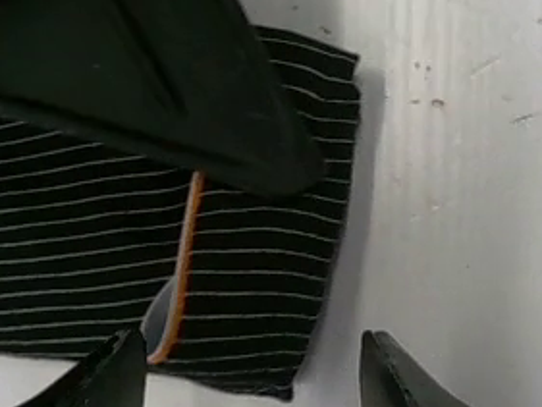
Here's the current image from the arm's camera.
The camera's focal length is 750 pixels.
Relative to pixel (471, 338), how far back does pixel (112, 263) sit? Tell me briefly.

About 1.4 inches further away.

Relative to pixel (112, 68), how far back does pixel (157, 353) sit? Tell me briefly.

About 1.2 inches further away.

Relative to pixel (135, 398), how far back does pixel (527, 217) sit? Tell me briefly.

About 1.9 inches further away.

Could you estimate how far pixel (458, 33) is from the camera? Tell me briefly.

7.4 inches from the camera.

